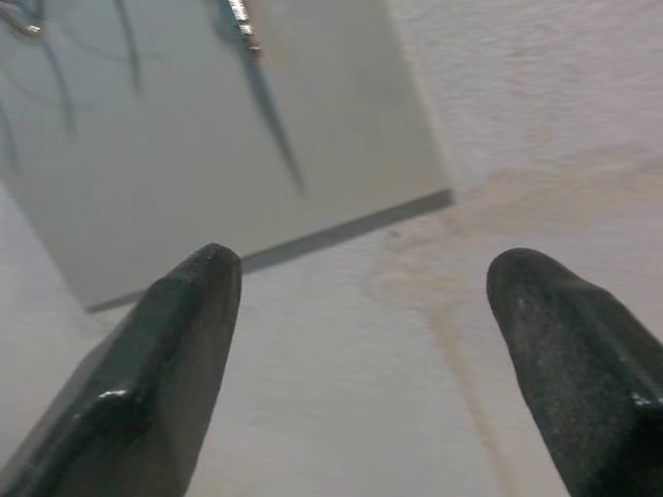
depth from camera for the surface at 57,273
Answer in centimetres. 29.7 centimetres
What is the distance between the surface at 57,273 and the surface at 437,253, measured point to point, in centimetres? 26.4 centimetres
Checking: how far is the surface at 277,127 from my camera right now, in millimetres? 201 millimetres
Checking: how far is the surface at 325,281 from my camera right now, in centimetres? 23.0 centimetres
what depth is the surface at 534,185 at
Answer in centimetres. 18.0 centimetres
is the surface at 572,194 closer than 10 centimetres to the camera No
